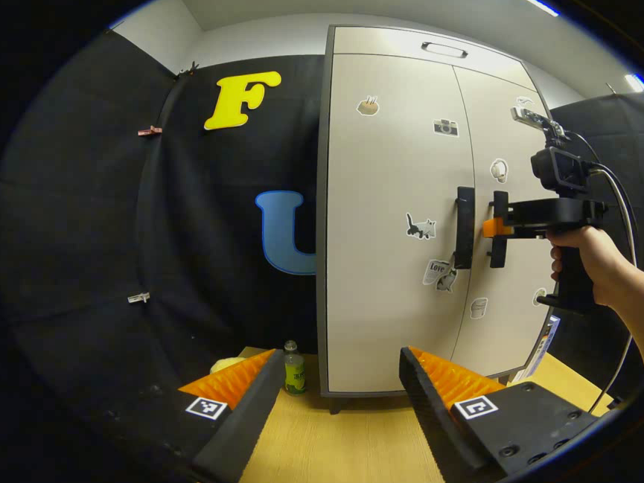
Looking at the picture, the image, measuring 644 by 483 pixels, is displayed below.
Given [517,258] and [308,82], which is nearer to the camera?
[517,258]

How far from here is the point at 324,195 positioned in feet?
1.219

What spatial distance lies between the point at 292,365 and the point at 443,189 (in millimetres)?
561

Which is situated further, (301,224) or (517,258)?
(301,224)

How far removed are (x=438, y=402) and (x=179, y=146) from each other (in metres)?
1.000

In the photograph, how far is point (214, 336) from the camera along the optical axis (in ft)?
2.698

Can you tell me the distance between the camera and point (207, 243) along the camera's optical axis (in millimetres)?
772

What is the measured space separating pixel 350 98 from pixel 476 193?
29.3 centimetres

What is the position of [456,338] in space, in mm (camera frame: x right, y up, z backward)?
(262, -221, -380)

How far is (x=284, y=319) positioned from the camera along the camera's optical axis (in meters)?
0.809

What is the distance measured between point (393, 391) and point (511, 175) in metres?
0.574

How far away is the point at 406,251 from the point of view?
0.369m

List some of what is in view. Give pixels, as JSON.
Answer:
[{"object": "wooden floor", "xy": [348, 453]}]

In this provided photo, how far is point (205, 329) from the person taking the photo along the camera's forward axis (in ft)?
2.677

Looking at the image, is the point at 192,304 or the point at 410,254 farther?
the point at 192,304

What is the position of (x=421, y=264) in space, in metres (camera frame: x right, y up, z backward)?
(0.165, -0.044, -0.369)

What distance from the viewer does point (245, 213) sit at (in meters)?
0.766

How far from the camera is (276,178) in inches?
29.65
